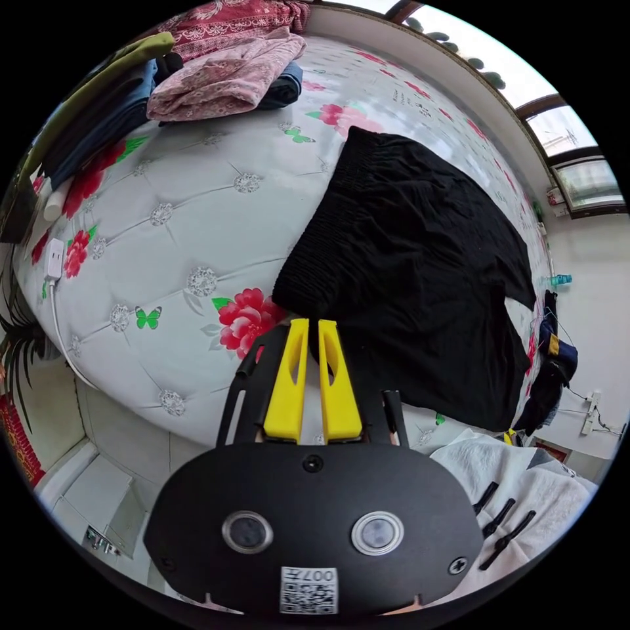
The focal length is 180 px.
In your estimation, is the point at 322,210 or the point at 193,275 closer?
the point at 193,275

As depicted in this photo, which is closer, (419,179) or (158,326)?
(158,326)

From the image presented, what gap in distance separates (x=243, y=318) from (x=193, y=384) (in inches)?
3.65

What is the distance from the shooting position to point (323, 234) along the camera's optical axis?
8.06 inches

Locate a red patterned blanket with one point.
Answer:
(230, 16)

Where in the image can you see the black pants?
(420, 263)

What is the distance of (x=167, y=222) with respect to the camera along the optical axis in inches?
6.21

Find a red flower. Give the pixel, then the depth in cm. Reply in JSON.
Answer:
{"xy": [245, 318], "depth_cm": 18.5}

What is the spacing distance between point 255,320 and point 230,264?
0.07m

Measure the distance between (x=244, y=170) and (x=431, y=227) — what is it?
0.29m

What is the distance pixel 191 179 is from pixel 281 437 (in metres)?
0.29

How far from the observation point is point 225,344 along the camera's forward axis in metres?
0.18

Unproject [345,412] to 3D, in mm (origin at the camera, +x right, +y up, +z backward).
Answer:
(12, -36, -68)

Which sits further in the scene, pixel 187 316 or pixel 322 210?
pixel 322 210

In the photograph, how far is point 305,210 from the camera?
201 millimetres

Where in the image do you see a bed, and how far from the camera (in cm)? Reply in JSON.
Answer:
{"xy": [170, 216], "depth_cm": 15.9}

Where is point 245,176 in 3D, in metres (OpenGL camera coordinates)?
(-0.089, 0.182, -0.180)

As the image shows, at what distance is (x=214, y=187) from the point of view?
17.1cm

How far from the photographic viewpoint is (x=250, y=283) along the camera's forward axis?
0.19 m

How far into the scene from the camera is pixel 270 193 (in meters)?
0.19

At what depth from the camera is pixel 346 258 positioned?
8.25 inches
